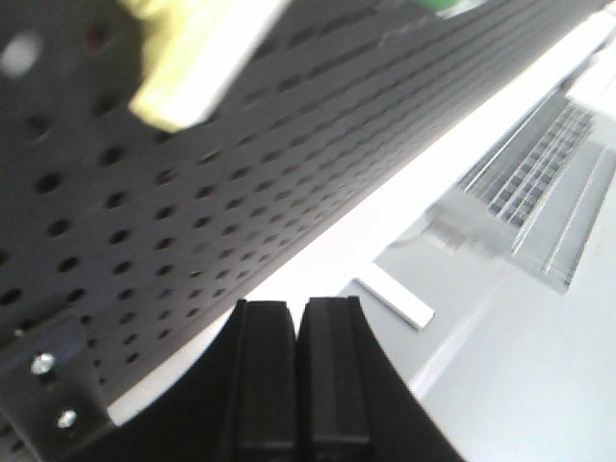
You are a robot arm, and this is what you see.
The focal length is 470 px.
How far is the cream switch at (196, 57) from where the picture was taken? Use inches. Round it.
=> 4 inches
whether point (316, 380) is farther from the viewer than point (188, 53)
=> no
How far is point (426, 163) from me, looking through this camera? Use inches. Round it.
=> 16 inches
Does the camera see point (138, 78) from a shorter distance than point (131, 291)?
=> yes
Determine the distance from point (188, 53) to point (131, 291). Use inches. Round it.
=> 4 inches
For this image, determine the depth of point (68, 184). Use inches. Round it.
=> 5 inches
How far do you reckon the cream switch at (196, 57) is from point (316, 380)? Use inches. Round it.
=> 3 inches
